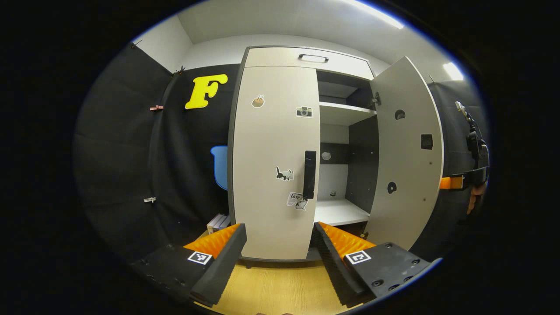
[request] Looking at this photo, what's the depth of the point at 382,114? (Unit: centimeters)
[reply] 36.5 centimeters, roughly.
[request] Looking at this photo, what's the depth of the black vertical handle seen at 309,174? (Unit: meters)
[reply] Estimated at 0.357 meters.
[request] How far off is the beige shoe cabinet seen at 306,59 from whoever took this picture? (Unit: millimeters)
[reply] I'd estimate 389 millimeters.
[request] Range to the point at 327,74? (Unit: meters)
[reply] Close to 0.420 meters.
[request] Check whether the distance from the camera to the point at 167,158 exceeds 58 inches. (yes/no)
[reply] No
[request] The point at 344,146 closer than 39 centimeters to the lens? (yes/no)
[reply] No
